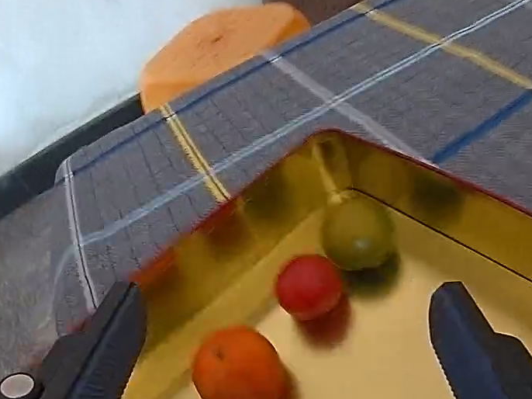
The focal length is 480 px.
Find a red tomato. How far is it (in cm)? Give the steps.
Position in the image: (309, 282)
Edges: (278, 301), (338, 271)
Apparent size = √((338 − 278)² + (301 − 271)²) = 67 px
Actual size ≈ 3.1 cm
Depth = focal length × actual size ÷ apparent size = 480 × 3.1 ÷ 67 = 22.2 cm
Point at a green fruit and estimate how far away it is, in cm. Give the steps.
Position in the image: (357, 237)
Edges: (355, 196), (360, 269)
Apparent size = √((360 − 355)² + (269 − 196)²) = 73 px
Actual size ≈ 3.6 cm
Depth = focal length × actual size ÷ apparent size = 480 × 3.6 ÷ 73 = 23.7 cm
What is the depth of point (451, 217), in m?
0.222
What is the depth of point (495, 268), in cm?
21.5
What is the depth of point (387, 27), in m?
0.426
